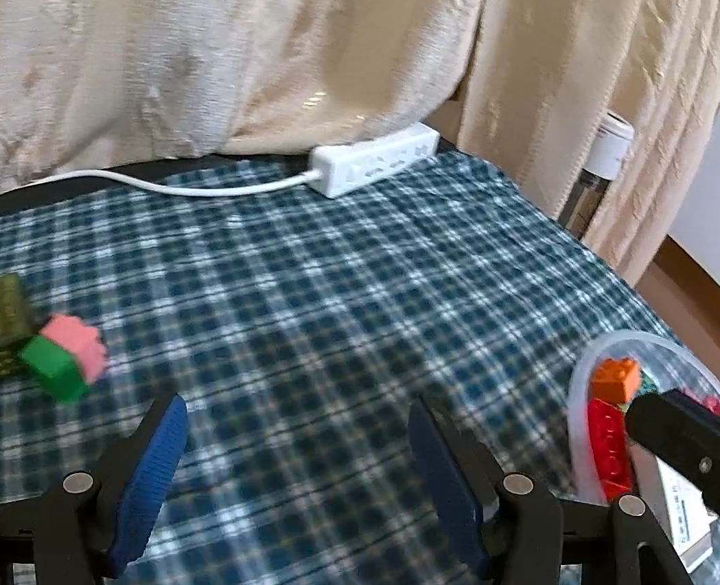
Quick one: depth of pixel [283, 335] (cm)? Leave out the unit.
27.4
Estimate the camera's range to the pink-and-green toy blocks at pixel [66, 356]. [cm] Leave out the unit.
18.9
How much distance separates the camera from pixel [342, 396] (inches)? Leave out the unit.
9.8
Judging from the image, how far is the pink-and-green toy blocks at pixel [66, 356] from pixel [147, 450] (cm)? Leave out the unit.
15.5
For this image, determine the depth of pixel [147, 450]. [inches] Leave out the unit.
3.2
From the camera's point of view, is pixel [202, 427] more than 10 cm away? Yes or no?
Yes
